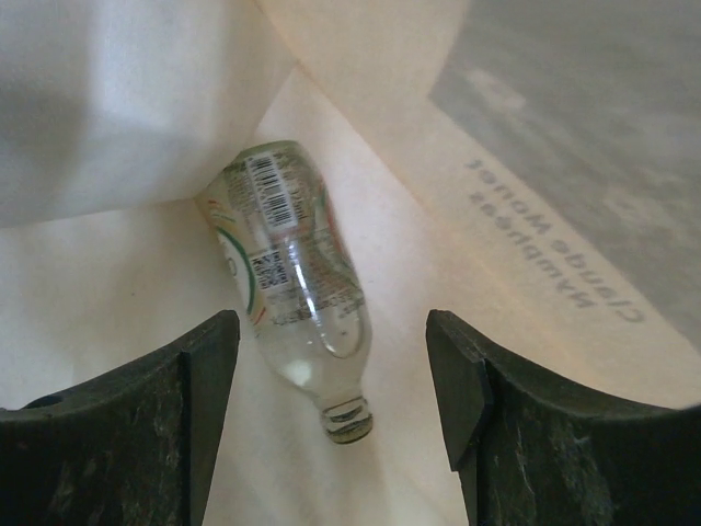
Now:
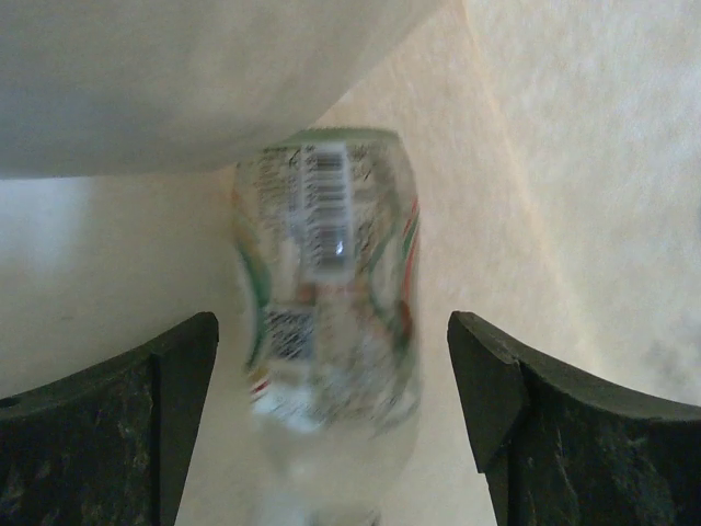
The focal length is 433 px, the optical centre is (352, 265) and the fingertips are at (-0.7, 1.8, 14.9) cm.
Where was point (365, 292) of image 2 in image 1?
[306, 230]
